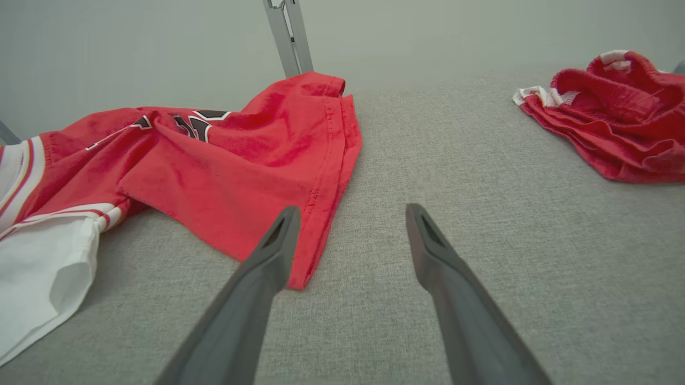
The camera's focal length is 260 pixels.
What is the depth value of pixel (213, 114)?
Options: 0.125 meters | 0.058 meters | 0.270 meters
0.270 meters
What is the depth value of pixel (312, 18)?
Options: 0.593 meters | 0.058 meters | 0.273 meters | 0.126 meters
0.593 meters
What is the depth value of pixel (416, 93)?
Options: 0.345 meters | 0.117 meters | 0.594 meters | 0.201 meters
0.345 meters
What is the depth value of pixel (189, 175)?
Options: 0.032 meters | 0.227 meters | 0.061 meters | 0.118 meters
0.227 meters
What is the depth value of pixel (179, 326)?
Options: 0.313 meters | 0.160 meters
0.160 meters
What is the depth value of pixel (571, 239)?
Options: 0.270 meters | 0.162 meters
0.162 meters
